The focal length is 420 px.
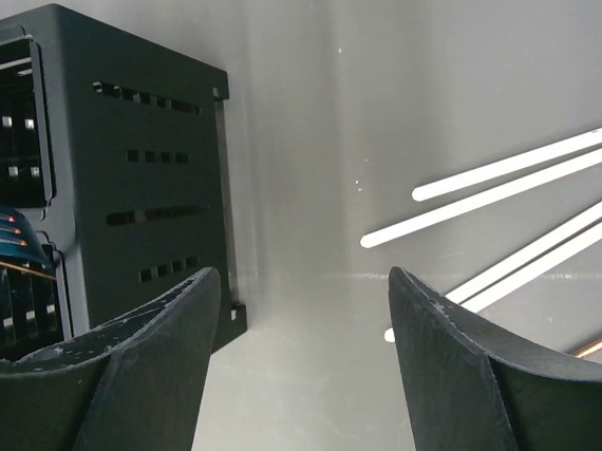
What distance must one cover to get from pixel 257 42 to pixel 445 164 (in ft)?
0.494

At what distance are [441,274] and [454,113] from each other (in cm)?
9.5

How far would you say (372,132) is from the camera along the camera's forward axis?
256mm

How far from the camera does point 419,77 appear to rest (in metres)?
0.241

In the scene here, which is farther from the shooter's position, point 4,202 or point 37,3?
point 37,3

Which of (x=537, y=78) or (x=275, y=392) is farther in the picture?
(x=275, y=392)

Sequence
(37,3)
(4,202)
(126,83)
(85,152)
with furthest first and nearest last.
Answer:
(37,3) > (4,202) > (126,83) > (85,152)

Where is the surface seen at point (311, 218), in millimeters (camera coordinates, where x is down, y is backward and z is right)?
(-5, -279, 7)

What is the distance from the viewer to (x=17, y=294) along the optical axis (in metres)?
0.245

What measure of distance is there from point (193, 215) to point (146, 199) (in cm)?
4.0

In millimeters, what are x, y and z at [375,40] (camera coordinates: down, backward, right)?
(-113, -249, 46)

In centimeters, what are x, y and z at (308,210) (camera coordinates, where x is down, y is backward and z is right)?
(-1.0, -27.9, 0.5)

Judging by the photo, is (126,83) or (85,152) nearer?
(85,152)

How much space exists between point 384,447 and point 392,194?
17.0cm

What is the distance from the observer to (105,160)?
19.8 cm

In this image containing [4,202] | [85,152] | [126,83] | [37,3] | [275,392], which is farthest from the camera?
[37,3]

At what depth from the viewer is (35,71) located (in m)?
0.181

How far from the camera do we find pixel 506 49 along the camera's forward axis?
0.724 ft

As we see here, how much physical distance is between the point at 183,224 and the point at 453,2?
0.202m

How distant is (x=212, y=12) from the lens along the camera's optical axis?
0.958ft

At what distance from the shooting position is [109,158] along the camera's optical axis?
7.87 inches

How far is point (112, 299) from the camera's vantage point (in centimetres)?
19.9

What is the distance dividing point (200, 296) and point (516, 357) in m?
0.084
